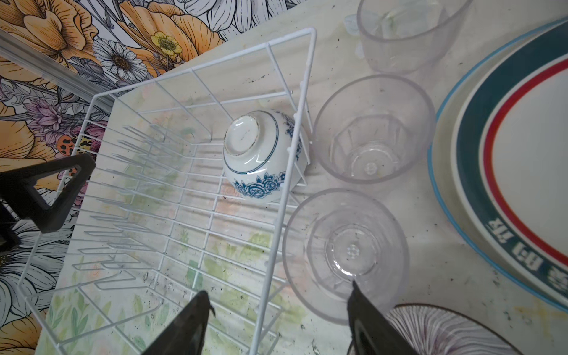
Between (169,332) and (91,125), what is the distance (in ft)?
2.732

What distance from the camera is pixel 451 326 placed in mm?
164

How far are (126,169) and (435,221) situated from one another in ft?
1.992

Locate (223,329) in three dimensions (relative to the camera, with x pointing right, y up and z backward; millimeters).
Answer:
(-71, -172, -259)

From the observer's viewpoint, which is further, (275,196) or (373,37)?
(275,196)

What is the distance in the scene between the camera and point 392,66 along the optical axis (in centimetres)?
17.9

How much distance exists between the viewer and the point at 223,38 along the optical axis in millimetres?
446

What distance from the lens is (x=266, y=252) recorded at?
0.258m

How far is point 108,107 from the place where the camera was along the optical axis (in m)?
0.664

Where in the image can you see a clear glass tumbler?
[347,255]

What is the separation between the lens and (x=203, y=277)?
0.295m

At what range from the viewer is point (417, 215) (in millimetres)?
194

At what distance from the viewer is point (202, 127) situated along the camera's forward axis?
378mm

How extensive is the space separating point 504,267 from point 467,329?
6.7 cm

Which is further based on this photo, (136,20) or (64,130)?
(64,130)

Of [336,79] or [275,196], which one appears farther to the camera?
[336,79]

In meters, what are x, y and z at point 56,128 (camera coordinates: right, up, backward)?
(-0.631, 0.160, -0.566)
